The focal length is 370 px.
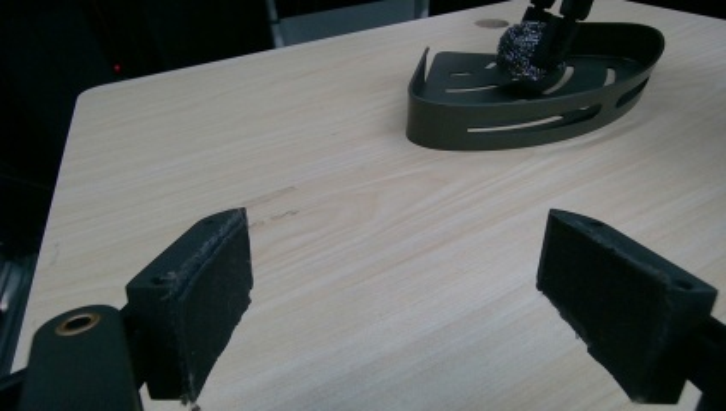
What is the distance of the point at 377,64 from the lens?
444 millimetres

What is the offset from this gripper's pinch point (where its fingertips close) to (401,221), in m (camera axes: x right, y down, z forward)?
(0.016, 0.003, 0.132)

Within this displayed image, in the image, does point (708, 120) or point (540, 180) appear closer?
point (540, 180)

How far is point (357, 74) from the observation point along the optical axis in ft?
1.395

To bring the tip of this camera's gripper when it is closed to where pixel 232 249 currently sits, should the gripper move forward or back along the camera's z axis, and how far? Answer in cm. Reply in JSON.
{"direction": "back", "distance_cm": 2.6}

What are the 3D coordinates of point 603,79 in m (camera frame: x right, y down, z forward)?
(0.248, -0.130, 0.381)

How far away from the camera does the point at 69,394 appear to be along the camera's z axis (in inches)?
1.86

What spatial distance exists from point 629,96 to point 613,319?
0.329 meters

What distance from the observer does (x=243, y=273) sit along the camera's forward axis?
95 mm

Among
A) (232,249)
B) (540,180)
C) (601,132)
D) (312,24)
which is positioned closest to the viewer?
(232,249)

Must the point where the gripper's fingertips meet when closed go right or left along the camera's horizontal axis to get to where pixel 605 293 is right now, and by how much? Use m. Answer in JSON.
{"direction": "right", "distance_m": 0.040}

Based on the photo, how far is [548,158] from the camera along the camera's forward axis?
288 millimetres

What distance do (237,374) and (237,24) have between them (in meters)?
1.472

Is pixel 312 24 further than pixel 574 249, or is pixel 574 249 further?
pixel 312 24

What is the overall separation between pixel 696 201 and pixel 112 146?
0.466 metres

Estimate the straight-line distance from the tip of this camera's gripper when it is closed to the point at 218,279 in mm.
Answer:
54

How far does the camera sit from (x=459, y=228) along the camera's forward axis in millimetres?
238

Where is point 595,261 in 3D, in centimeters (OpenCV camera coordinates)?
(4.9, 1.2, 7.8)

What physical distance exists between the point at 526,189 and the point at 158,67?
123.8 centimetres

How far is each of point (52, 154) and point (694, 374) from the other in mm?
1480

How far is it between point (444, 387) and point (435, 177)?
0.153 metres

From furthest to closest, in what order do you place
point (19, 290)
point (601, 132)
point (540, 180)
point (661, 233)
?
point (19, 290), point (601, 132), point (540, 180), point (661, 233)

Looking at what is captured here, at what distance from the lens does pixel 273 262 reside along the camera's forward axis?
22.7 cm

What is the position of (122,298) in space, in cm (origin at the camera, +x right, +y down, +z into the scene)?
(-13.9, 5.4, 21.2)

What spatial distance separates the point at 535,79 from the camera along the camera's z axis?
0.335 metres

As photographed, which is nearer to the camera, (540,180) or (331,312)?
(331,312)

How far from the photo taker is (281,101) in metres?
0.385
